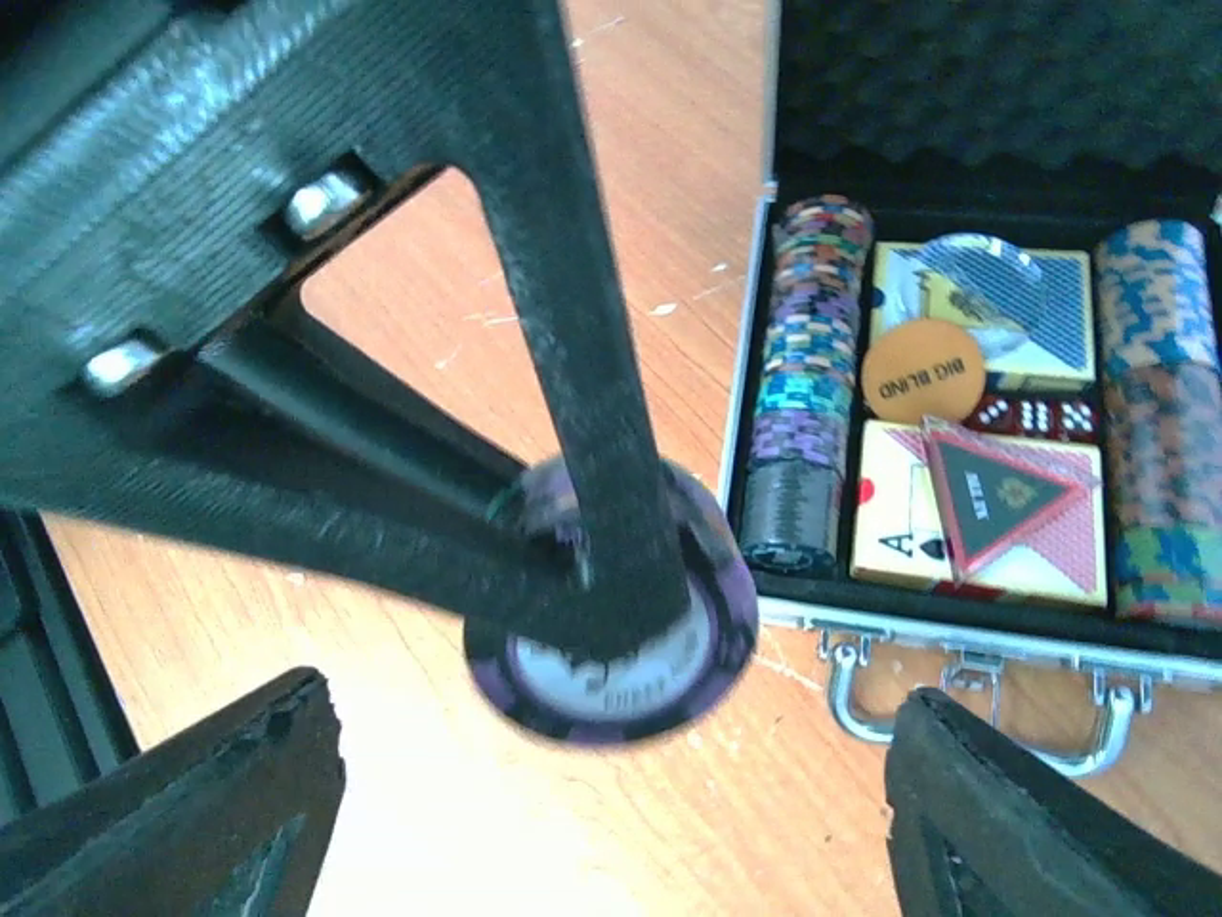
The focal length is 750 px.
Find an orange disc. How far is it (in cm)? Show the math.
Location: (923, 369)
Edge pixels: (862, 370), (986, 370)
Span in pixels = 986 − 862 = 124 px
True span ≈ 4.9 cm
Distance = focal length × true span ÷ span in pixels = 750 × 4.9 ÷ 124 = 29.6 cm
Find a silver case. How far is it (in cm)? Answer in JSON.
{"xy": [955, 631], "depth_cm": 27.1}
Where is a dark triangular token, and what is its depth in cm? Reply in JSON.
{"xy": [1003, 503], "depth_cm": 28.8}
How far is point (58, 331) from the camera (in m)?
0.055
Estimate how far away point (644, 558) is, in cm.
8.6
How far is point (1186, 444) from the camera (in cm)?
27.6
